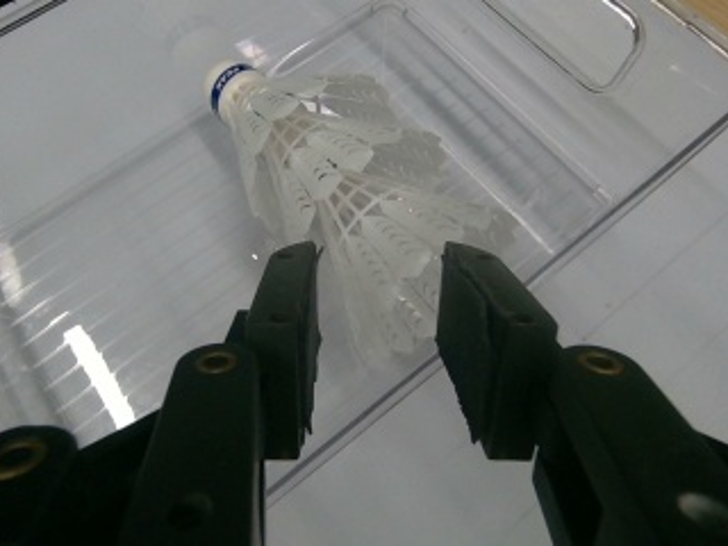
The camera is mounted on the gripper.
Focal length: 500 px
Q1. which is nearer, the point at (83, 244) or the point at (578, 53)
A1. Looks like the point at (83, 244).

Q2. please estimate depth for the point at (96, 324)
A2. Looks like 19.2 centimetres.

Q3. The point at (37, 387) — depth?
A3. Depth: 18.3 centimetres.

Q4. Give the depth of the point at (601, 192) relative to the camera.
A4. The camera is 21.3 centimetres from the point at (601, 192).

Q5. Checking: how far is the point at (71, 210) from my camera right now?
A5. Estimated at 20.9 centimetres.

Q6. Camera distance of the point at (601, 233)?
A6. Approximately 20.7 centimetres.

